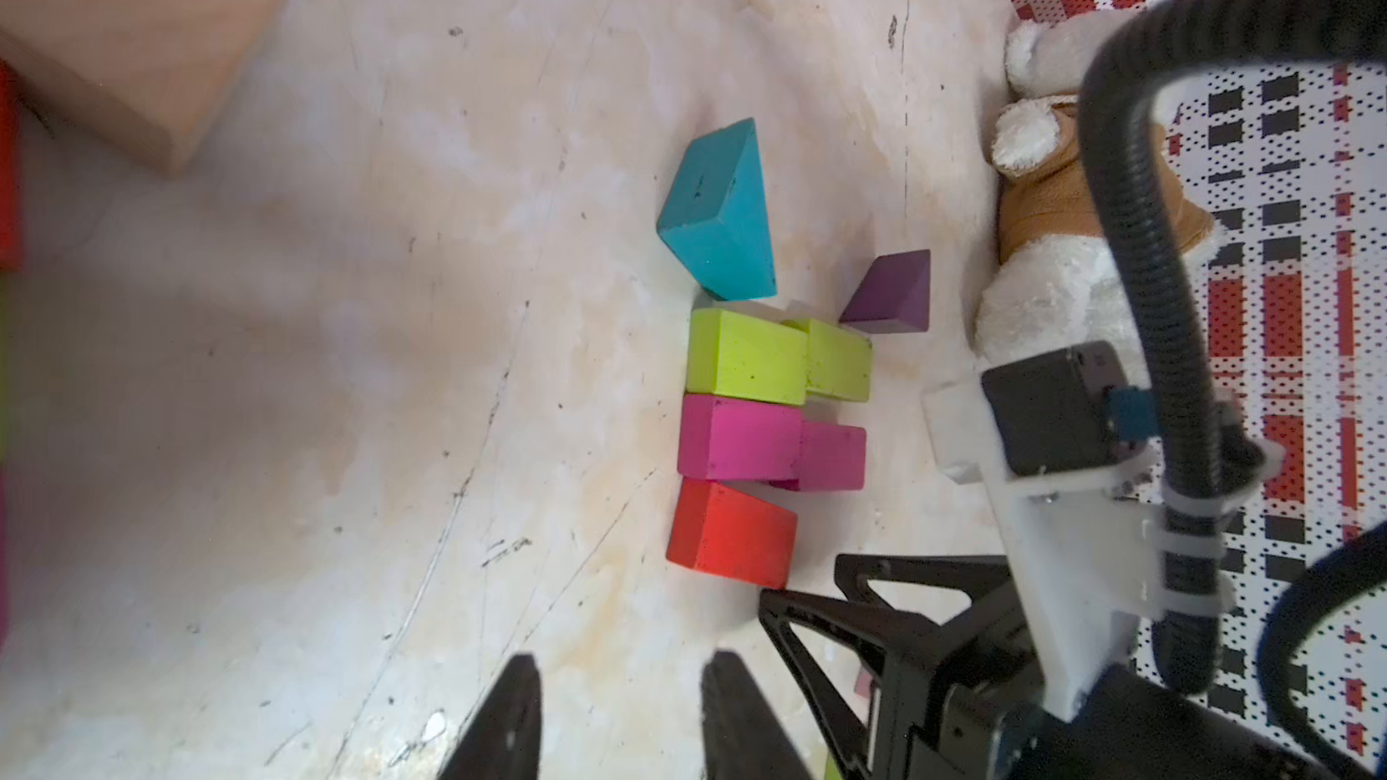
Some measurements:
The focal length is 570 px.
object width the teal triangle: 3.8 cm
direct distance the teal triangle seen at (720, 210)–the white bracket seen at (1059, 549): 13.4 cm
